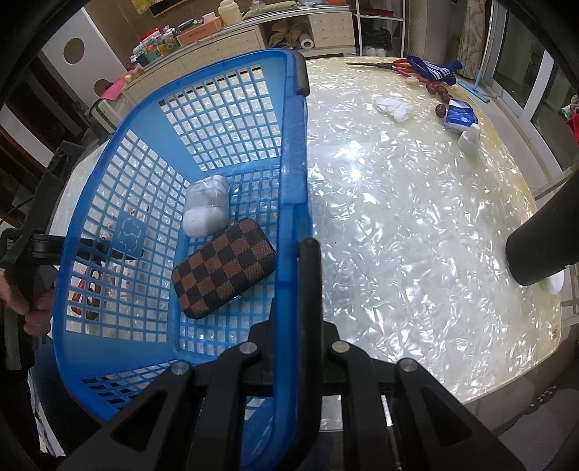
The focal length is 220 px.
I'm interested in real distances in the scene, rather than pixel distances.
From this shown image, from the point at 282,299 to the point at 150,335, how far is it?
6.94 inches

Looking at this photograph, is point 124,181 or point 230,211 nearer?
point 124,181

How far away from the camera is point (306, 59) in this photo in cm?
35.5

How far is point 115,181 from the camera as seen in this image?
0.482 ft

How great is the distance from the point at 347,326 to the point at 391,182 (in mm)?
154

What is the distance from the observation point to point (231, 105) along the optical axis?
0.185m

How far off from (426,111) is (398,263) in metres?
0.253

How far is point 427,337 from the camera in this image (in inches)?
6.18

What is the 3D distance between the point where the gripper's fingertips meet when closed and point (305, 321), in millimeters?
67

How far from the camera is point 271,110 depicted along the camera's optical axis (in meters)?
0.188

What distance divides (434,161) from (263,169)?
0.208 m

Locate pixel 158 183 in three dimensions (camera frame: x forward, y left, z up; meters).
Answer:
(0.214, 0.152, 0.075)

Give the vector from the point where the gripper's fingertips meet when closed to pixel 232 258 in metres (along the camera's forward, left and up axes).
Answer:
(0.062, 0.053, 0.028)

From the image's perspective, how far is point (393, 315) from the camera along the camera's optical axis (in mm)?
171

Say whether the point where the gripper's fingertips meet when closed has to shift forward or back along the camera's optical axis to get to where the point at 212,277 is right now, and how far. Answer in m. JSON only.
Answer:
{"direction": "forward", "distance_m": 0.060}

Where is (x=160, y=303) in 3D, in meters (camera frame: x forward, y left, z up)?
(0.189, 0.129, -0.054)

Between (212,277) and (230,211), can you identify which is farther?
(230,211)

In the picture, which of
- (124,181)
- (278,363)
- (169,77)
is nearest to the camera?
(278,363)

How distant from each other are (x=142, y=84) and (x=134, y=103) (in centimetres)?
24.3

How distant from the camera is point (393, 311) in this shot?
0.172 meters

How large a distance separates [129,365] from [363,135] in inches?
13.81

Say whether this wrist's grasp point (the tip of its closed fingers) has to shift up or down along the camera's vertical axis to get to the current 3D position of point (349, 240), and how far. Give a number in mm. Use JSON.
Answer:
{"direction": "up", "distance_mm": 44}

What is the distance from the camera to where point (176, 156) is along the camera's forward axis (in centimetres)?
21.8

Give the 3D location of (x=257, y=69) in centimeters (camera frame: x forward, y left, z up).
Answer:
(15.7, 3.2, 16.9)

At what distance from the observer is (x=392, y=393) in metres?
0.061

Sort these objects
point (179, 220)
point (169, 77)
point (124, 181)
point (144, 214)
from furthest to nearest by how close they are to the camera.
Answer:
point (169, 77) > point (179, 220) > point (144, 214) > point (124, 181)

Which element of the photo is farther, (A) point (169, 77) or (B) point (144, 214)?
(A) point (169, 77)
